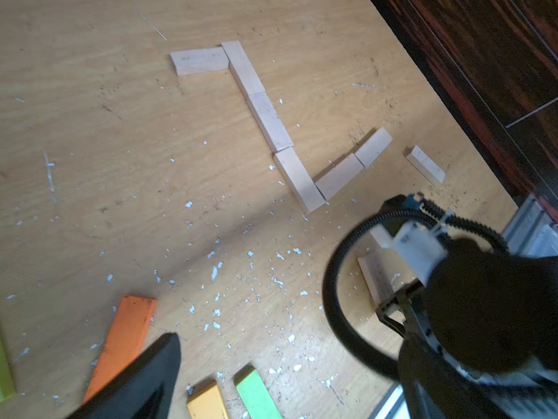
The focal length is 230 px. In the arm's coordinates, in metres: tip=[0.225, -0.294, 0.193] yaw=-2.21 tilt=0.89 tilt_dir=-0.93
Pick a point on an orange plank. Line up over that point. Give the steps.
Orange plank: pixel (125, 337)
Spot straight below the gripper: (228, 321)
Error right in the picture ≈ -0.094 m
Error up in the picture ≈ -0.010 m
Picture right, in the arm's axes = (cos(yaw), sin(yaw)) = (cos(-2.21), sin(-2.21)) = (-0.597, -0.803)
Picture up, in the arm's axes = (-sin(yaw), cos(yaw)) = (0.803, -0.597)
Move = error right * picture right + error up * picture up = -0.094 * (-0.597, -0.803) + (-0.010) * (0.803, -0.597) = (0.048, 0.081) m
Goal = tip + move = (0.225, -0.294) + (0.048, 0.081) = (0.273, -0.213) m
Distance to move = sqrt(0.048^2 + 0.081^2) = 0.094 m
Already lined up (within 0.02 m)? 0.094 >= 0.02, so no
